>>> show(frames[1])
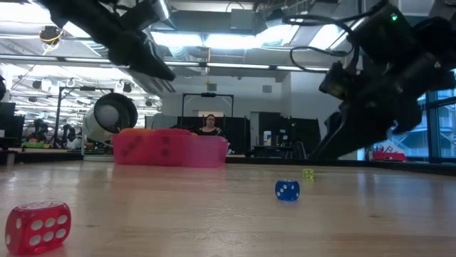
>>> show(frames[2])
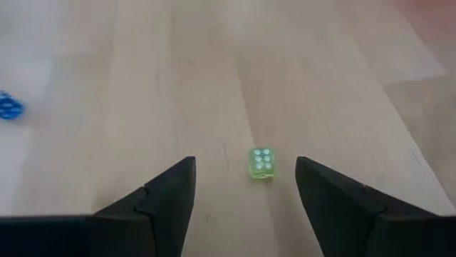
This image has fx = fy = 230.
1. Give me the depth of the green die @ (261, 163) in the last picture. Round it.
13 cm
